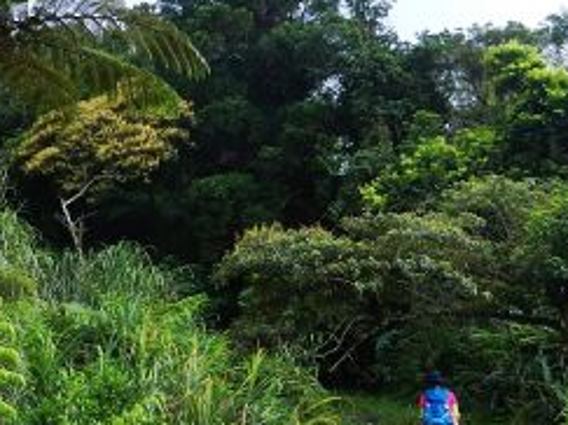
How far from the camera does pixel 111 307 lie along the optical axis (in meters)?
3.86

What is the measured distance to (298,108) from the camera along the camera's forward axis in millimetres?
2936

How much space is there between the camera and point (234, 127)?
3.09 meters

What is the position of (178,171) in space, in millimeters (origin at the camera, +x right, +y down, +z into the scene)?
(-327, -127, 3127)

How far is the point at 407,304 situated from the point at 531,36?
90 cm

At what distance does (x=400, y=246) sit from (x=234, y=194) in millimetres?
523

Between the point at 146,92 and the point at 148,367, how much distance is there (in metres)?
1.06

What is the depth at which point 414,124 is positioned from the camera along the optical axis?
2.94 metres

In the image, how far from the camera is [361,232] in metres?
3.05

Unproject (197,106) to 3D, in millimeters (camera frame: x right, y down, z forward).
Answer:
(-287, -352, 3342)

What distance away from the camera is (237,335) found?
12.3 feet

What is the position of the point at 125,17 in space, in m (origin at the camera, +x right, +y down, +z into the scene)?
(-0.60, -0.74, 3.81)

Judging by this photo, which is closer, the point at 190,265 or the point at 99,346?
the point at 190,265

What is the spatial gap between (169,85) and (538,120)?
125 cm

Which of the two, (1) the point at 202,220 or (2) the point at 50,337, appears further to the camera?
(2) the point at 50,337

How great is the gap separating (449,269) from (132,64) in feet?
4.89

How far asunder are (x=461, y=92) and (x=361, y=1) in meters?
0.41

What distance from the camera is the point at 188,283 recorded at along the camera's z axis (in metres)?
3.43

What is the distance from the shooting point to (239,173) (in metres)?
3.05

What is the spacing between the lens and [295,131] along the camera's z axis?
2931 millimetres

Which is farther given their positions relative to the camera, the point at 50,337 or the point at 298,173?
the point at 50,337
